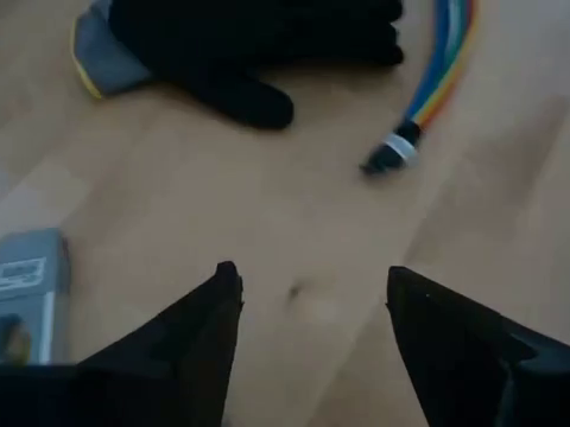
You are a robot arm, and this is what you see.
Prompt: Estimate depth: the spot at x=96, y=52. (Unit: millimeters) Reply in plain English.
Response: The z-distance from the camera to the spot at x=96, y=52 is 249 millimeters.

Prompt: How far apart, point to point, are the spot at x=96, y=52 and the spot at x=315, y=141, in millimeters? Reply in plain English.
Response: Going straight from the spot at x=96, y=52 to the spot at x=315, y=141 covers 155 millimeters.

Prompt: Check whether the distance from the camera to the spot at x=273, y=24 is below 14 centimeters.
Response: No

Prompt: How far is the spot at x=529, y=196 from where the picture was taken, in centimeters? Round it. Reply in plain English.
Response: The spot at x=529, y=196 appears at a camera distance of 22 centimeters.

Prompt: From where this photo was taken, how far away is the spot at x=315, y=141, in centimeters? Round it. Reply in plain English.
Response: The camera sees the spot at x=315, y=141 at a depth of 24 centimeters.

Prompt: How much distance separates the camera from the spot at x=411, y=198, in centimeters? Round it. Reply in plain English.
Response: Relative to the camera, the spot at x=411, y=198 sits at a depth of 22 centimeters.

